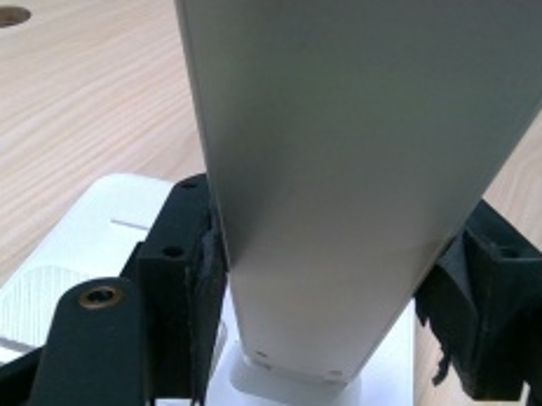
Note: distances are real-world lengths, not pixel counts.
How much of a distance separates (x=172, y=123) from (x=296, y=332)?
0.242 meters

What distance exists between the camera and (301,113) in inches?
2.35

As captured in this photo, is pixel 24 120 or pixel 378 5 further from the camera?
pixel 24 120

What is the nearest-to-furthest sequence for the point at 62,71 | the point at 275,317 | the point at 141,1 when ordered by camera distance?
the point at 275,317 → the point at 62,71 → the point at 141,1

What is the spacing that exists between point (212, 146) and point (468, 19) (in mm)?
36

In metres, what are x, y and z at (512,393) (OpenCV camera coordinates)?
(0.039, 0.031, 0.083)

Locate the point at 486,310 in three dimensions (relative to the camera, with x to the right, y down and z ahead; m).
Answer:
(0.033, 0.016, 0.077)

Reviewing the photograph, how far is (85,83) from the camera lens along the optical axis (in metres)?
0.372

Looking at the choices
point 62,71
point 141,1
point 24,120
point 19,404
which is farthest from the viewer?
point 141,1

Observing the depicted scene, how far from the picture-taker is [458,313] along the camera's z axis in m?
0.084

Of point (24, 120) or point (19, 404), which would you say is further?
point (24, 120)

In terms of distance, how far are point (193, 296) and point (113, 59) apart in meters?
0.366

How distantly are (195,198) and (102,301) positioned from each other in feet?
0.097

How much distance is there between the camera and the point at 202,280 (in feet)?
0.280

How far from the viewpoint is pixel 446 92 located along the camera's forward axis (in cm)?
5.3

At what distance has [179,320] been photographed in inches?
3.10

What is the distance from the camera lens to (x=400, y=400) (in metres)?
0.188

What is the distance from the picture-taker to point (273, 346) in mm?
149

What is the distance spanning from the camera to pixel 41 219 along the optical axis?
0.266m

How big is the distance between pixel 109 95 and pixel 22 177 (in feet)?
0.326

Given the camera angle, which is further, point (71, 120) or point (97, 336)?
point (71, 120)

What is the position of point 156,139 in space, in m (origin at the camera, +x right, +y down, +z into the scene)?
(-0.074, -0.041, 0.327)
